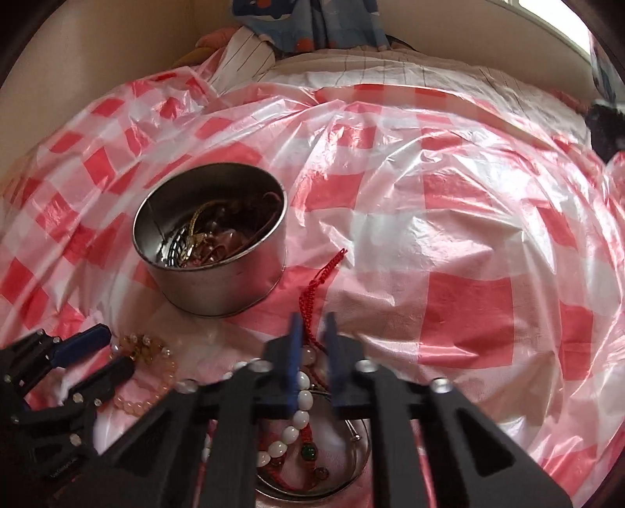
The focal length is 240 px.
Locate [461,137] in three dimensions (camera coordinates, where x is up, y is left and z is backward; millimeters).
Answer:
(155, -184, -228)

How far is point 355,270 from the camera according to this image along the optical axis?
0.480 ft

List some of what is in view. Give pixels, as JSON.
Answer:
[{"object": "red cord", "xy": [312, 296]}]

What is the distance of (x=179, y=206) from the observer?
155 mm

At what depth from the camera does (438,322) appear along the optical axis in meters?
0.116

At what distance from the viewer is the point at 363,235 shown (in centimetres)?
16.4

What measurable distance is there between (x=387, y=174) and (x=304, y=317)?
14.7 cm

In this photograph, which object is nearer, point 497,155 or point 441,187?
point 441,187

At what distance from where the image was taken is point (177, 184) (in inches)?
5.80

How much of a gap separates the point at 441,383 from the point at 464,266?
0.086 m

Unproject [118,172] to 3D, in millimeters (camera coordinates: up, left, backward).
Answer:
(145, 315, -274)

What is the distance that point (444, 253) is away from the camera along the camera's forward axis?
134 mm

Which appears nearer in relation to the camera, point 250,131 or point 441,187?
point 441,187

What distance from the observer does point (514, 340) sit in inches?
3.54

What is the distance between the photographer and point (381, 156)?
0.717 ft

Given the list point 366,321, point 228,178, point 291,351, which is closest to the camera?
point 291,351

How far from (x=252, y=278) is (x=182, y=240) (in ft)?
0.230

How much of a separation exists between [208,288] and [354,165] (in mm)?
174
